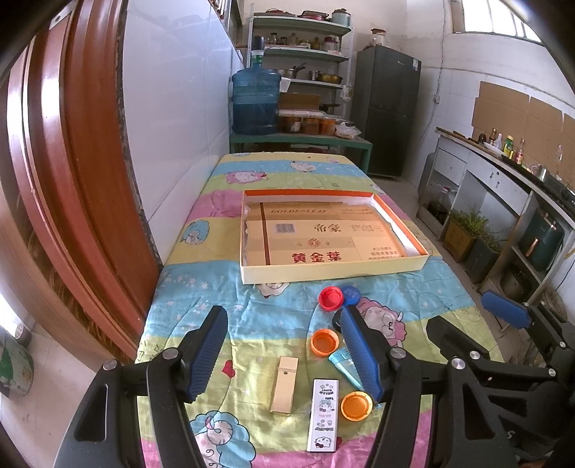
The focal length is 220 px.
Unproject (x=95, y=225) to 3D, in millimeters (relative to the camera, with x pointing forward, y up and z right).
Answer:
(158, 26, -188)

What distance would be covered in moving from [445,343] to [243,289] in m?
0.238

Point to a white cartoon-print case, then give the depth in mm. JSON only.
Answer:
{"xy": [323, 414], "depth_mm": 160}

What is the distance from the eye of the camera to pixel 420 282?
0.308 metres

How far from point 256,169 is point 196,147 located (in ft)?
0.701

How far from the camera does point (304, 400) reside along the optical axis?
0.180 meters

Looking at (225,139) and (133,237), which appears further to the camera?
(225,139)

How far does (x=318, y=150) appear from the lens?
1.754 meters

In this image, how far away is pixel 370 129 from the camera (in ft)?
5.980

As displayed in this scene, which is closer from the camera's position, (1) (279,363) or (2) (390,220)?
(1) (279,363)

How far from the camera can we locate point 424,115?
5.501 feet

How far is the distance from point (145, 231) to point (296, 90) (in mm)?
2333

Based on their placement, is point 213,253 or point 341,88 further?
point 341,88

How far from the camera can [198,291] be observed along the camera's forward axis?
27.5 centimetres

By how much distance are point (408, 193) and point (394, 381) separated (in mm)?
2338

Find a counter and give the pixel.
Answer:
(503, 180)

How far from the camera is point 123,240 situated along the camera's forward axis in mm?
207

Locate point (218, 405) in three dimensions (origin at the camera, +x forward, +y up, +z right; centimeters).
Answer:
(16.8, -14.8, -6.4)

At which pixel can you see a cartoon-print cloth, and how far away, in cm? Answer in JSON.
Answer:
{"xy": [251, 324], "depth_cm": 24.5}

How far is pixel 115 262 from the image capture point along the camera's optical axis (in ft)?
0.637

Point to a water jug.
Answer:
(256,102)

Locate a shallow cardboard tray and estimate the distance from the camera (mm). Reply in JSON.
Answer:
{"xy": [395, 268], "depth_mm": 313}

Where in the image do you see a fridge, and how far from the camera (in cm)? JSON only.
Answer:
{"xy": [390, 115], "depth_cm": 171.7}
